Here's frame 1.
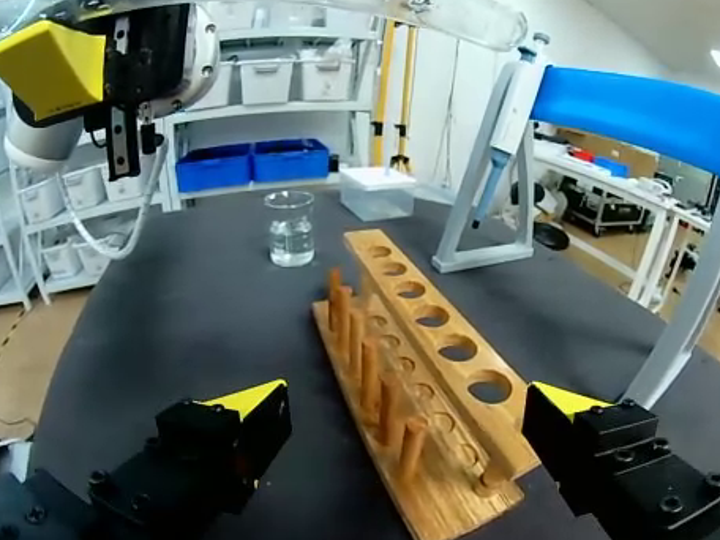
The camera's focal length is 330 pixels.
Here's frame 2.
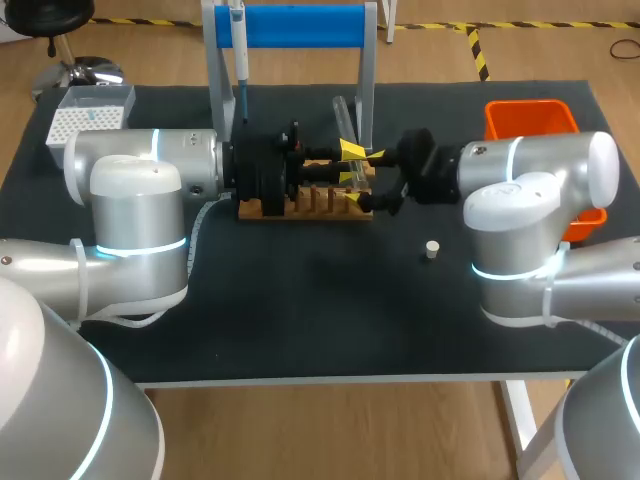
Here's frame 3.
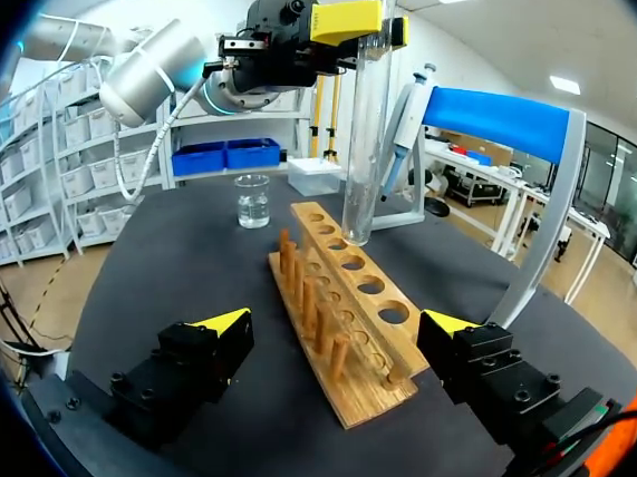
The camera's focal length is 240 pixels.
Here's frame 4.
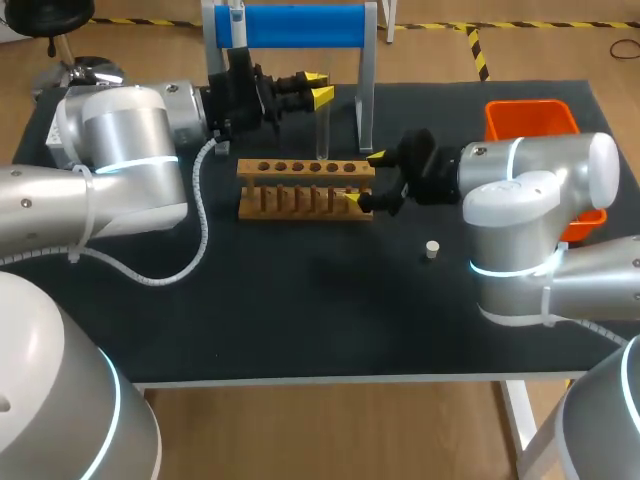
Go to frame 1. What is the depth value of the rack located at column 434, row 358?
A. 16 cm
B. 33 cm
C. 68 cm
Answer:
A.
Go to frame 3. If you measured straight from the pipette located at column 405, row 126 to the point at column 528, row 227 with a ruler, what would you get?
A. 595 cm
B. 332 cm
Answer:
B.
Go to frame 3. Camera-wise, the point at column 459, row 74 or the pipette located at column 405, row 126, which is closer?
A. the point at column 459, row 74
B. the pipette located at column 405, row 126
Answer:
B.
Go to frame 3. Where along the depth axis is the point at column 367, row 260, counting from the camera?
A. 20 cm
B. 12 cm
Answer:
A.
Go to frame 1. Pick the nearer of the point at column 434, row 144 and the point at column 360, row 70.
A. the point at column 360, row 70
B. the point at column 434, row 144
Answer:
A.
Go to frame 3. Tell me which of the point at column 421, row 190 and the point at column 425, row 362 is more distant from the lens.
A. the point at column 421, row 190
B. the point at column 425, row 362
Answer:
A.
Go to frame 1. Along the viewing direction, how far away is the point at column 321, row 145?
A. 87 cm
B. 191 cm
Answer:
B.
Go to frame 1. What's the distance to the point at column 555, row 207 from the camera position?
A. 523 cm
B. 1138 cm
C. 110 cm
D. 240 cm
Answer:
D.
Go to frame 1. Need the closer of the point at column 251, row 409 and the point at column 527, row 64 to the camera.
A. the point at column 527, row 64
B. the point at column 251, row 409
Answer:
B.
